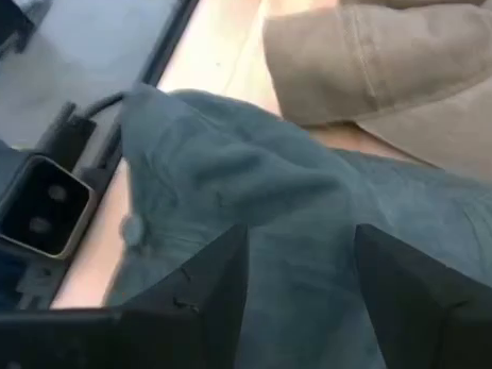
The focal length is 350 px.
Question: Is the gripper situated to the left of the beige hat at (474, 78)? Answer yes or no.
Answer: Yes

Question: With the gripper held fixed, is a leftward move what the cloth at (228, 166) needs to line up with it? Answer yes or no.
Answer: No

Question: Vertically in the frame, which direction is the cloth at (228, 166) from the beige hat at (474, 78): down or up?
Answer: Down

